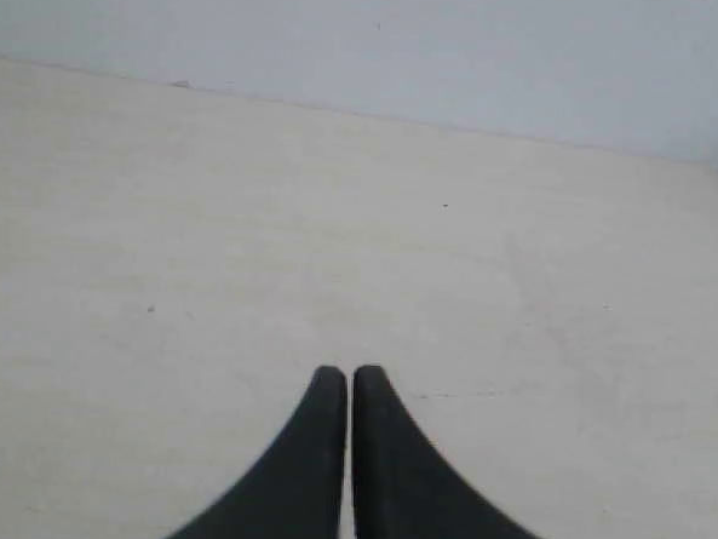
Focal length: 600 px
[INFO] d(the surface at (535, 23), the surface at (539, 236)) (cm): 23
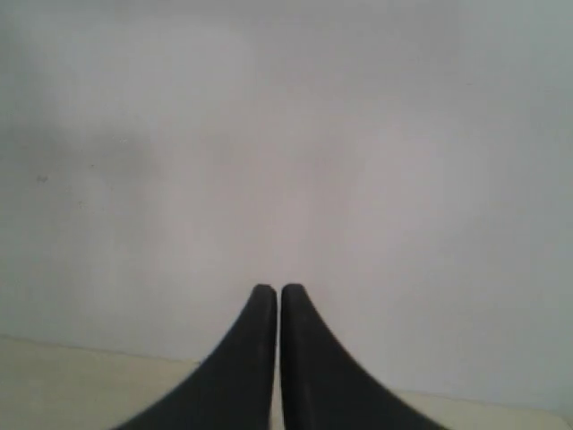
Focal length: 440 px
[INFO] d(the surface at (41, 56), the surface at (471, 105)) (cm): 65
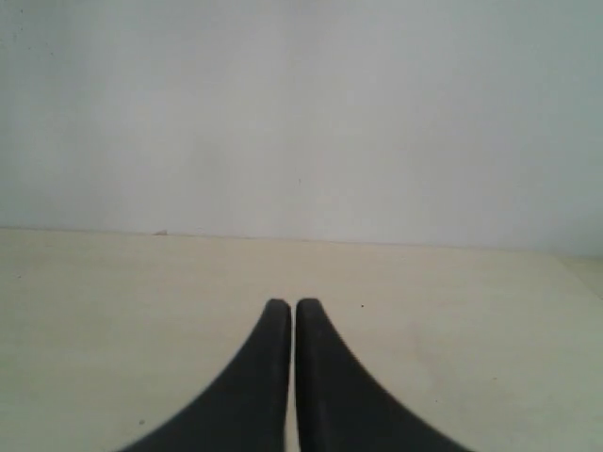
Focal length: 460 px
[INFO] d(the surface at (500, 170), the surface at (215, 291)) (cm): 41
